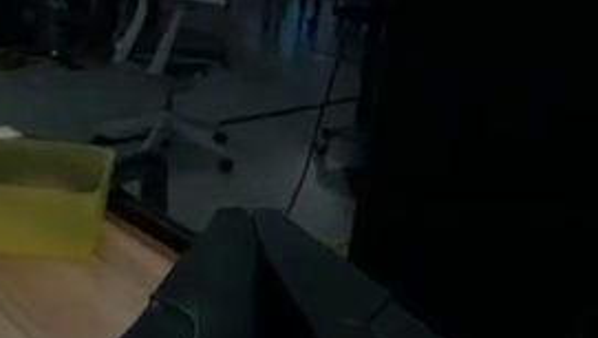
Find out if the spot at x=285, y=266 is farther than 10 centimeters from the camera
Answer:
nope
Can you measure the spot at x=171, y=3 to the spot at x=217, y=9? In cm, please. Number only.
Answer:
20.4
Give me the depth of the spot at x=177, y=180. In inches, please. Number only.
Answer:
119.4
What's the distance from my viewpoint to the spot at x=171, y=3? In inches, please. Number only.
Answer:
119.4
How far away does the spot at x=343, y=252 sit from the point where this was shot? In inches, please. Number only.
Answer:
101.3
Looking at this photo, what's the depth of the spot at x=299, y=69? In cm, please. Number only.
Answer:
502.3
